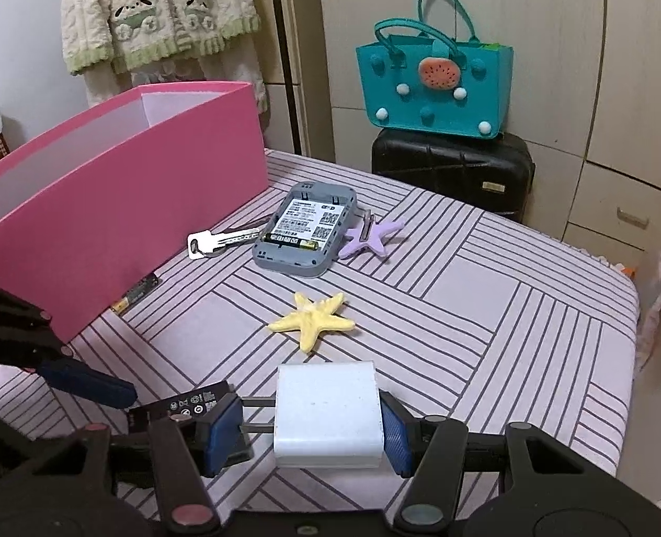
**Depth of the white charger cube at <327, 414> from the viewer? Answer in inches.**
5.0

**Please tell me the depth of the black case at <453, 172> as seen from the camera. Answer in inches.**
30.5

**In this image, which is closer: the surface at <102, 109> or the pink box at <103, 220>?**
pink box at <103, 220>

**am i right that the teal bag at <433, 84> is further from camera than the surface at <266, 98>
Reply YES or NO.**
NO

